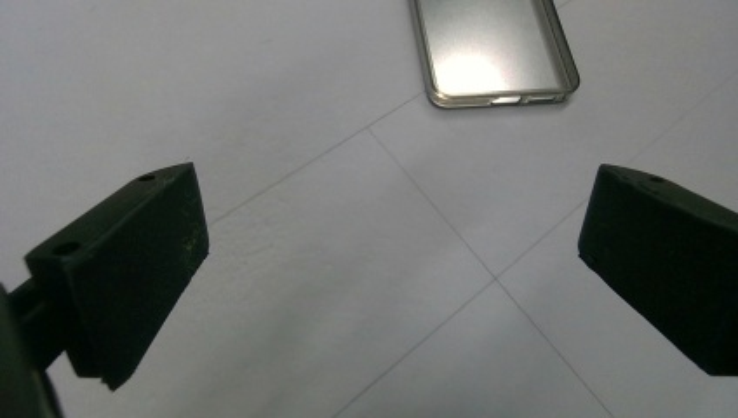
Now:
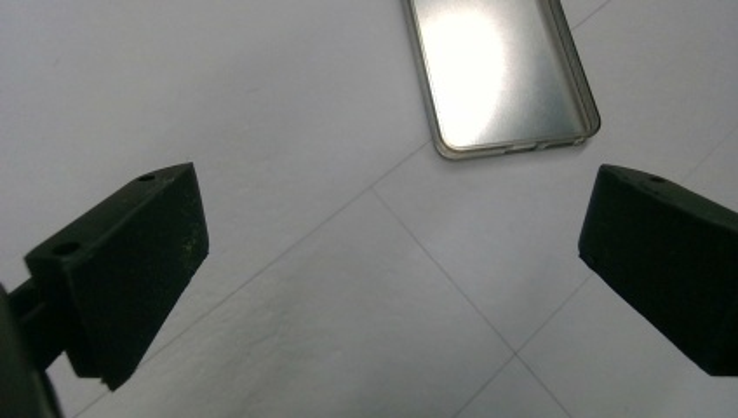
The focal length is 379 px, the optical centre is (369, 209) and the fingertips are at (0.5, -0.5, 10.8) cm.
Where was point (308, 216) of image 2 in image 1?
[309, 148]
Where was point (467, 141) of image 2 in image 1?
[457, 90]
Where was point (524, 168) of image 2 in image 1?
[510, 119]
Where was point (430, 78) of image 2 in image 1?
[426, 36]
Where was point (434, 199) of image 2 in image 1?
[425, 140]
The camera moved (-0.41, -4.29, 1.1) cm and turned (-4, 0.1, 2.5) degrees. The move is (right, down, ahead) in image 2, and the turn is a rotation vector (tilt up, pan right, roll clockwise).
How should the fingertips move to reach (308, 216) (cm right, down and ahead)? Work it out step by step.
Same point in image 1: (309, 148)
Lens distortion: small
Corrected for the turn = (309, 148) rotated by (4, -0.1, -2.5) degrees = (304, 123)
Disparity in y = 123 - 216 = -93 px
Pixels from centre = 123 - 209 = -86 px
Depth = (focal length * move down - pixels from centre * move ahead) / disparity = (379 * (-4.29) - (-86) * 1.1) / (-93) = (-1625.91 - (-94.6)) / (-93) = -1531.31 / (-93) = 16.5 cm
Right of the camera = (x - centre x) * depth / focal length = (308 - 369) * 16.5 / 379 = -2.7 cm
Down from the camera = (y - centre y) * depth / focal length = (216 - 209) * 16.5 / 379 = 0.3 cm
Offset = (right, down, depth) - fingertips = (-2.7, 0.3, 16.5) - (0.5, -0.5, 10.8) = (-3.2, 0.8, 5.7) cm
Between the fingers? no
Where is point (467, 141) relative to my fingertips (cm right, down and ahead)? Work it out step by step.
Same point in image 1: (457, 90)
Lens distortion: small
Corrected for the turn = (457, 90) rotated by (4, -0.1, -2.5) degrees = (453, 56)
Disparity in y = 56 - 141 = -85 px
Pixels from centre = 56 - 209 = -153 px
Depth = (focal length * move down - pixels from centre * move ahead) / disparity = (379 * (-4.29) - (-153) * 1.1) / (-85) = (-1625.91 - (-168.3)) / (-85) = -1457.61 / (-85) = 17.1 cm
Right of the camera = (x - centre x) * depth / focal length = (467 - 369) * 17.1 / 379 = 4.4 cm
Down from the camera = (y - centre y) * depth / focal length = (141 - 209) * 17.1 / 379 = -3.1 cm
Offset = (right, down, depth) - fingertips = (4.4, -3.1, 17.1) - (0.5, -0.5, 10.8) = (3.9, -2.6, 6.3) cm
Between the fingers? no
